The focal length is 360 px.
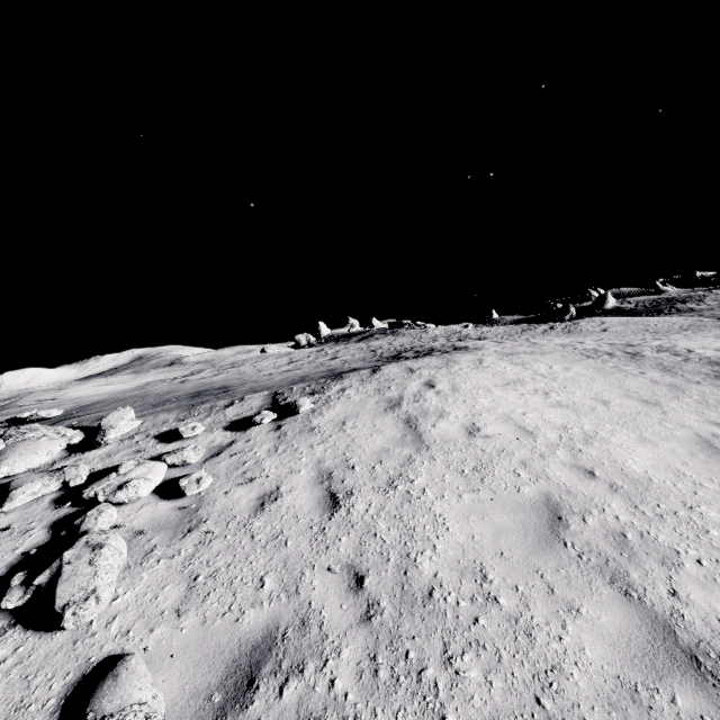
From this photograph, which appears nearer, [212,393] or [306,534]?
[306,534]

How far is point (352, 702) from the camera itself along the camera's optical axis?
3.09 meters

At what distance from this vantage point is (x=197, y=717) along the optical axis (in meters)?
3.08

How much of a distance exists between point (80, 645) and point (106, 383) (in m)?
21.3

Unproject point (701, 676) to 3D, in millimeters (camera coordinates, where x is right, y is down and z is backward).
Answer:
(2923, 2711, -3082)

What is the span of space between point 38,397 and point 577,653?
22.4m

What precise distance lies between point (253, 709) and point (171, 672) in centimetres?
93

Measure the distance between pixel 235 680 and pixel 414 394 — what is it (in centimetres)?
666

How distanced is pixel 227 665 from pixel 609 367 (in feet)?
44.2

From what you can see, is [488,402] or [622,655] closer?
[622,655]

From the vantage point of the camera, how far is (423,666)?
3.30 m

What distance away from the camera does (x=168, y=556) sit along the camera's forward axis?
187 inches

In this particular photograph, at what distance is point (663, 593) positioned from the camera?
12.5ft

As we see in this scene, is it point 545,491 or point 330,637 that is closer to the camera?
point 330,637

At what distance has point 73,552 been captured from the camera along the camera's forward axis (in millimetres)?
4430

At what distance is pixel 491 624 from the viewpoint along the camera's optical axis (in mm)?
3590

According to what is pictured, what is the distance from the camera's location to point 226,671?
339 cm

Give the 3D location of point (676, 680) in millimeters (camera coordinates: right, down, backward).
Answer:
(2699, 2728, -3068)

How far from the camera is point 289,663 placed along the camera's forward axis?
135 inches

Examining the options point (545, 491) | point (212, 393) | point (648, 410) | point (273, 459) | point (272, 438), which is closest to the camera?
point (545, 491)

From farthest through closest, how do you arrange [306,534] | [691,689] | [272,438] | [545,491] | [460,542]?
[272,438]
[545,491]
[306,534]
[460,542]
[691,689]

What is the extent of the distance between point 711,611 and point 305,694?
13.3 feet

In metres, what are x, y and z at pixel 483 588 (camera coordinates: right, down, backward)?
(1.36, 2.52, -3.96)
